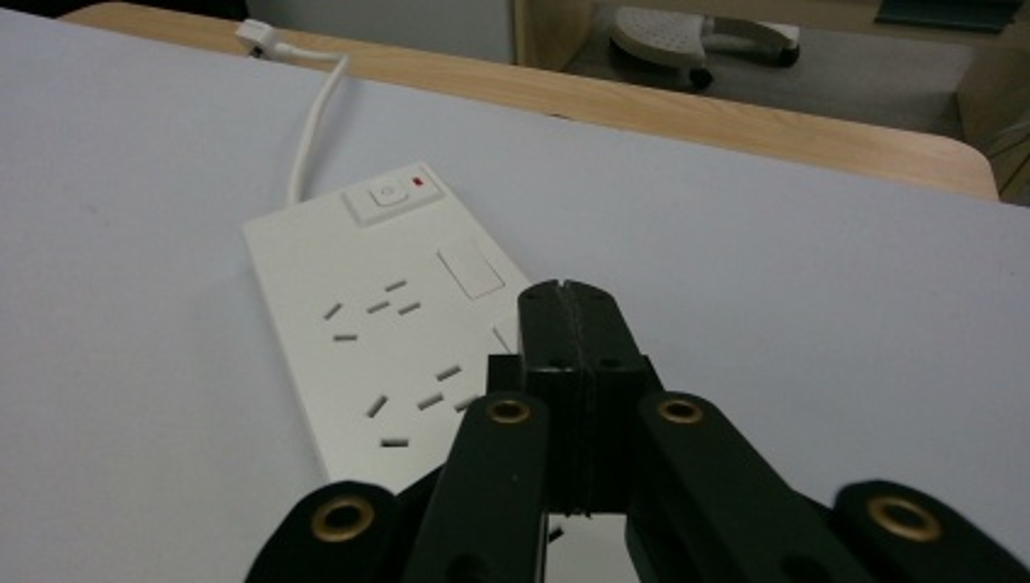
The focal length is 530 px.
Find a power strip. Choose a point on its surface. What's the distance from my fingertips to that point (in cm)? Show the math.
Where the fingertips would meet: at (555, 321), depth ≈ 11.2 cm
Power strip: at (370, 334), depth ≈ 17.5 cm
Forward = object depth - fingertip depth = 17.5 - 11.2 = 6.3 cm
Right of the fingertips ≈ -5.6 cm
Down from the fingertips ≈ 0.8 cm
Distance = √(forward² + right² + down²) = √(6.3² + (-5.6)² + 0.8²) = 8.5 cm
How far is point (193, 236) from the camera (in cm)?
25.2
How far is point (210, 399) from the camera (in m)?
0.188
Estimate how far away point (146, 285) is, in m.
0.230
